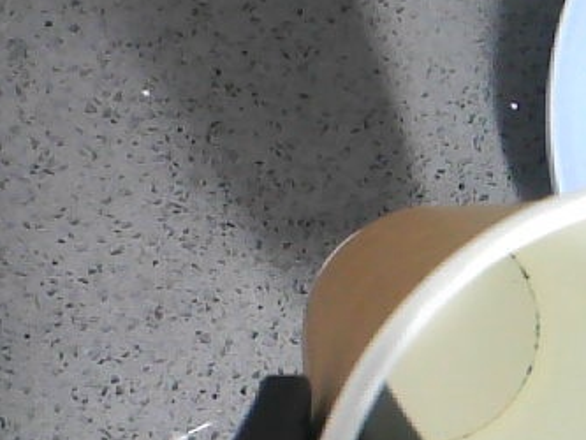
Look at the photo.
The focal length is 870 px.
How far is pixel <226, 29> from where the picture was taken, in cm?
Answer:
~27.9 centimeters.
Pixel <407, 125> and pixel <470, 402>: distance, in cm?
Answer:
~10.7 centimeters.
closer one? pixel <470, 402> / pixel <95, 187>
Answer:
Pixel <470, 402>.
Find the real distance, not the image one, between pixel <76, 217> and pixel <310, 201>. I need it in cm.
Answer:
~7.3 centimeters.
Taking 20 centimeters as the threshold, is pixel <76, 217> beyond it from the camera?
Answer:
Yes.
